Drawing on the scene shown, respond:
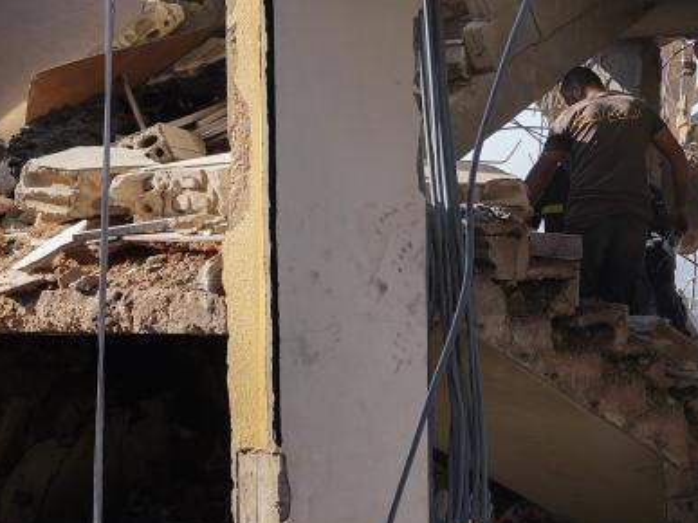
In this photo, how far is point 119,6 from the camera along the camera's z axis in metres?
8.36

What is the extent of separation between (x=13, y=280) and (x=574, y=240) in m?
2.64

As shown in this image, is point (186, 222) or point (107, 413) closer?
point (186, 222)

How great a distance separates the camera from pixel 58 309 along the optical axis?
20.1 feet

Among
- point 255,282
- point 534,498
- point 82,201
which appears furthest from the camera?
point 534,498

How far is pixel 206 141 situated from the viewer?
7.72m

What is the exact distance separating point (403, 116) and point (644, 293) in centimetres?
409

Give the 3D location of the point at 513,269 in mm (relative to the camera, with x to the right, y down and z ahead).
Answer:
(742, 36, 7261)

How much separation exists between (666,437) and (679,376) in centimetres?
33

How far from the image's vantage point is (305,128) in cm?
557

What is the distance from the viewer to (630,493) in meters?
8.82

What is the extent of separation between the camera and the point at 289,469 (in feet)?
17.9

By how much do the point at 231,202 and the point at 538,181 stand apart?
399 centimetres

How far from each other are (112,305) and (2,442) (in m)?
3.45

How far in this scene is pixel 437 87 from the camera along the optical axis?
21.2 ft

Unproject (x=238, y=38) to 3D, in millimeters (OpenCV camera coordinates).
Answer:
(-364, -746, 5555)

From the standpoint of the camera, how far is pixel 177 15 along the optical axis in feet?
27.9

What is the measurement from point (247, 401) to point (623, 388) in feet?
9.91

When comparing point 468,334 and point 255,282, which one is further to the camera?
point 468,334

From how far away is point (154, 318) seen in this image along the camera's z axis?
5.82 meters

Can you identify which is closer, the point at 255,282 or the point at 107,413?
the point at 255,282

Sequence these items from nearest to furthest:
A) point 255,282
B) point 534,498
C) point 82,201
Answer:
point 255,282
point 82,201
point 534,498

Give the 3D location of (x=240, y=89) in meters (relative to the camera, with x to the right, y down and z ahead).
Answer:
(-0.36, -0.58, 5.54)
